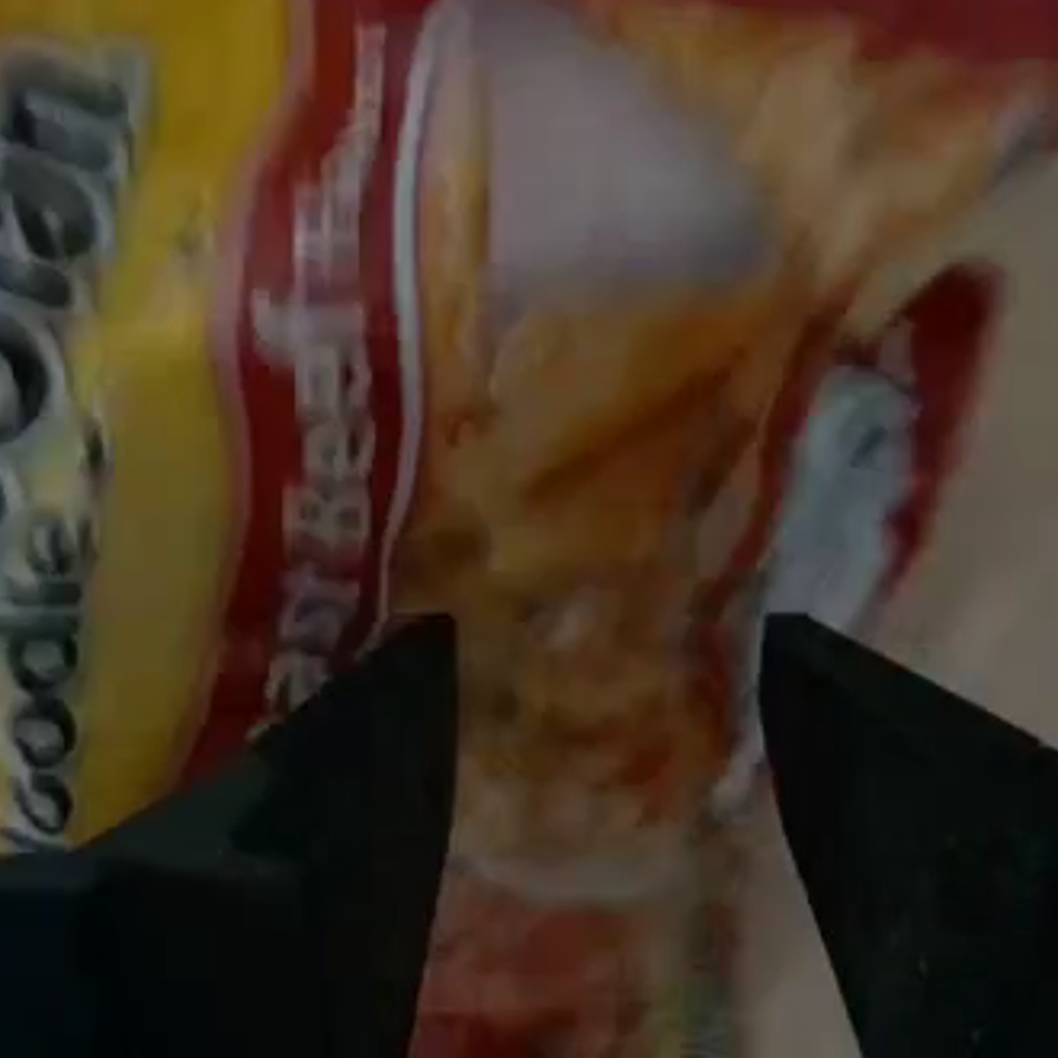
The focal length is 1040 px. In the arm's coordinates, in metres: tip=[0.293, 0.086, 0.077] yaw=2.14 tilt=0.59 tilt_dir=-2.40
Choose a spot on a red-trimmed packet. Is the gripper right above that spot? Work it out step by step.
Red-trimmed packet: pixel (415, 197)
Going straight down, the gripper lands at: (629, 674)
Offset right in the picture ≈ -0.017 m
Offset up in the picture ≈ 0.039 m
Picture right, in the arm's axes = (cos(yaw), sin(yaw)) = (cos(2.14), sin(2.14)) = (-0.539, 0.842)
Picture up, in the arm's axes = (-sin(yaw), cos(yaw)) = (-0.842, -0.539)
Move = offset right × picture right + offset up × picture up = -0.017 × (-0.539, 0.842) + 0.039 × (-0.842, -0.539) = (-0.024, -0.035) m
Goal = tip + move = (0.293, 0.086) + (-0.024, -0.035) = (0.269, 0.051) m
Length of the move = √((-0.024)² + (-0.035)²) = 0.042 m
Lined up (within 0.02 m)? 0.042 ≥ 0.02, so no
